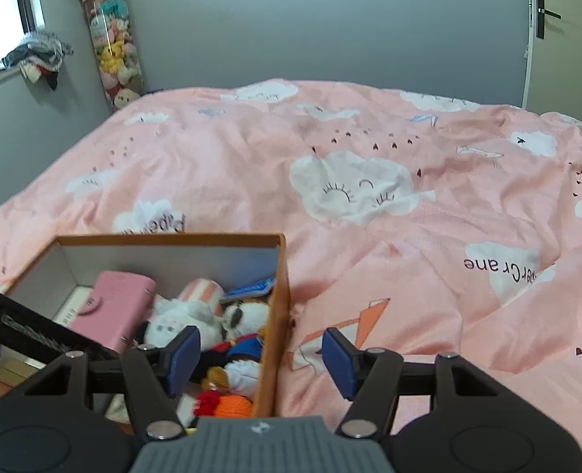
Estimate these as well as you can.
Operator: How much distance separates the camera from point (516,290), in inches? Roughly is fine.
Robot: Approximately 13in
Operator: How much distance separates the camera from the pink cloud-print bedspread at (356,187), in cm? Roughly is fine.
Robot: Approximately 54cm
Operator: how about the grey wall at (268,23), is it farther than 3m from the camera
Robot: No
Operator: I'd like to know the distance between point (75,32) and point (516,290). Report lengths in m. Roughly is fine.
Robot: Approximately 2.36m
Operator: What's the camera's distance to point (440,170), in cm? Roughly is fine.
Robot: Approximately 55cm
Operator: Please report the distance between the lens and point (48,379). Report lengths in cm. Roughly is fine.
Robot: Approximately 6cm
